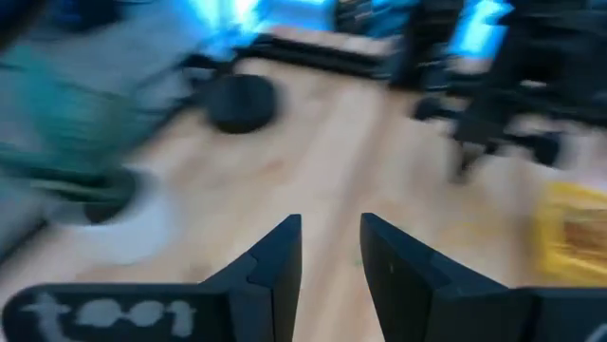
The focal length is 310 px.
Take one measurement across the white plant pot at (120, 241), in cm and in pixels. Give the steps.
Actual span ≈ 13.4 cm
Opposite edges: (75, 244), (170, 201)
Apparent span = √((170 - 75)² + (244 - 201)²) = 104 px
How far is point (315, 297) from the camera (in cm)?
33.6
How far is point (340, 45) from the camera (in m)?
0.72
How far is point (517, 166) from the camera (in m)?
0.47
